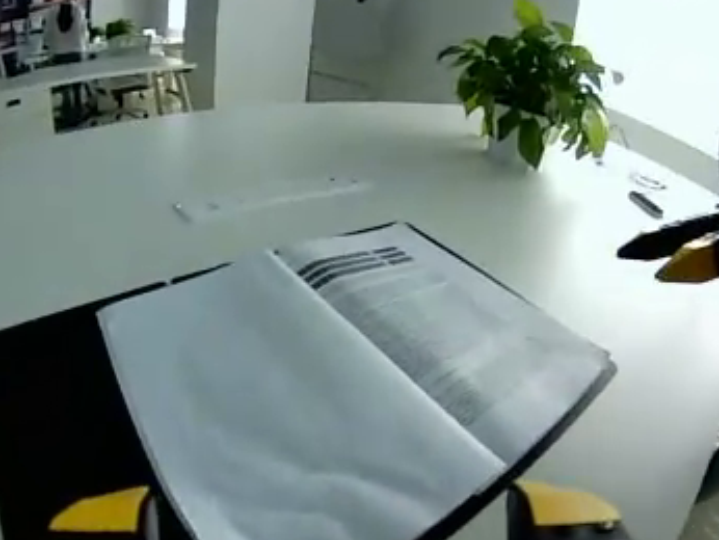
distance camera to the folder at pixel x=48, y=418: 23.3 centimetres
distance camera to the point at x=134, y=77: 337.9 centimetres
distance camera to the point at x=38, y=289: 34.6 centimetres
